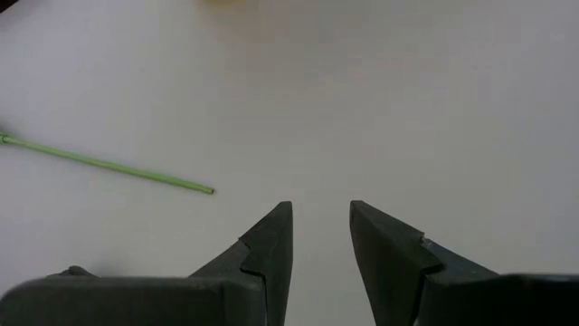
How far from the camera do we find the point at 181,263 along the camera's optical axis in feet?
0.674

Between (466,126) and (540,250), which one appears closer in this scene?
(540,250)

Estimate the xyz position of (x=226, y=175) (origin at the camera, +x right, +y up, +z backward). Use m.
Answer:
(-0.050, -0.007, -0.227)

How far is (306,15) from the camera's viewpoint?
0.905ft

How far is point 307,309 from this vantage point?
0.191 metres

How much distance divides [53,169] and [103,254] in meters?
0.087

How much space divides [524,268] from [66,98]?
38.3 cm

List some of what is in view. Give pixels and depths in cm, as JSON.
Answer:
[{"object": "loose green stem", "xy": [108, 167], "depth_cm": 23.2}]

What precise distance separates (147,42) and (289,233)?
267mm

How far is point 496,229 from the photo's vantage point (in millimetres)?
202

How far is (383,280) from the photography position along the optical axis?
0.077 m

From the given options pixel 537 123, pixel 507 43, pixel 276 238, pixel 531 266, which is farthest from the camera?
pixel 507 43

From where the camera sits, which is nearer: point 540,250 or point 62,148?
point 540,250

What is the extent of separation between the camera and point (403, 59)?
0.833 feet

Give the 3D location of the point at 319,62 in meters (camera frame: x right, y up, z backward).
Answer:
(0.024, 0.091, -0.258)

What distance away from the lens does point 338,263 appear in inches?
7.86

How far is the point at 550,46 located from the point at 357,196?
0.217 meters

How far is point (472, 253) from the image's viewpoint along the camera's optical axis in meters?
0.198
